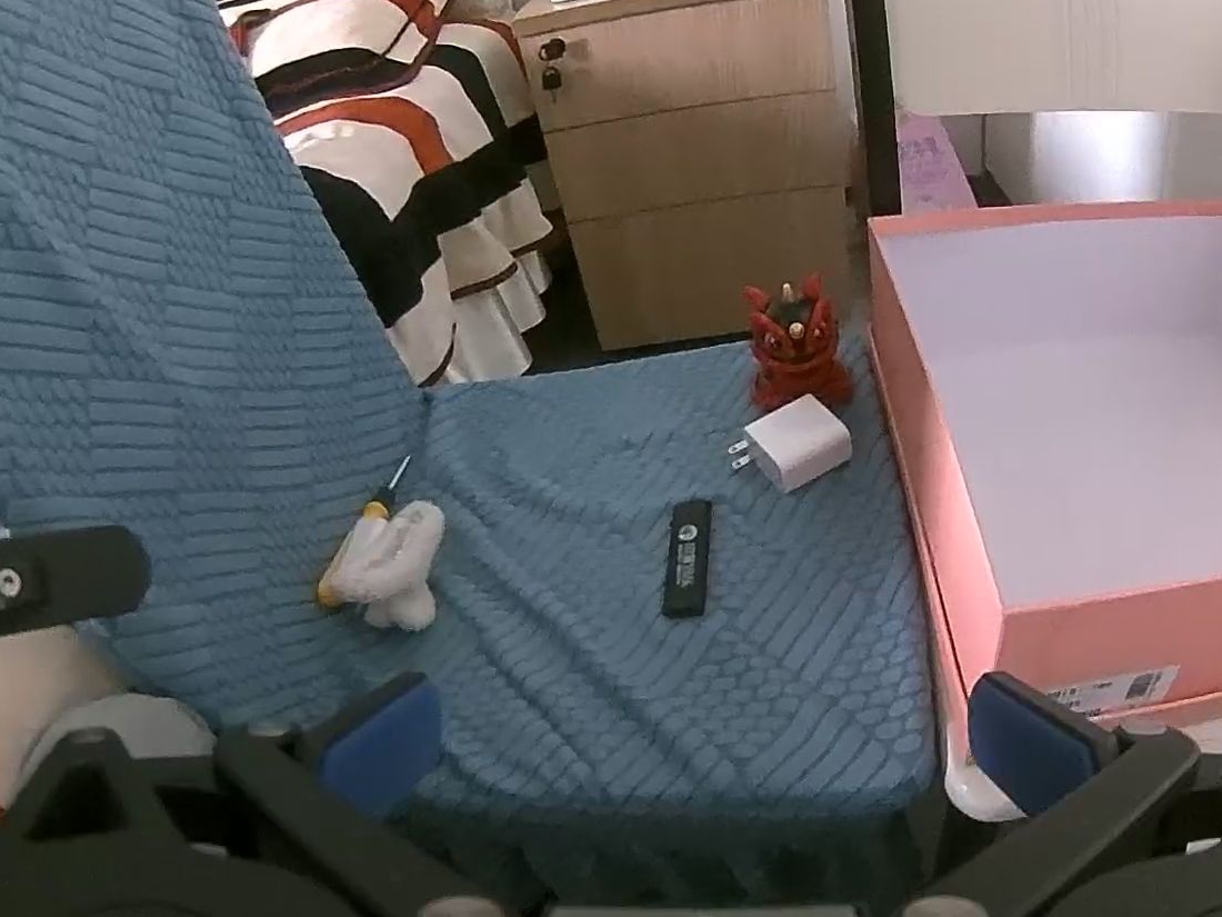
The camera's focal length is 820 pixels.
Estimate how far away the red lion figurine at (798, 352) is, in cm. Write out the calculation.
Actual size: about 7.1 cm
Endpoints: (793, 290), (803, 395)
Apparent size = sqrt((803 - 793)^2 + (395 - 290)^2) = 105 px
Distance from the camera = focal length * actual size / apparent size = 820 * 7.1 / 105 = 55.4 cm
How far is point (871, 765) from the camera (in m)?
0.39
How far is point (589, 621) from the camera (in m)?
0.48
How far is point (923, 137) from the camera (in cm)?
133.5
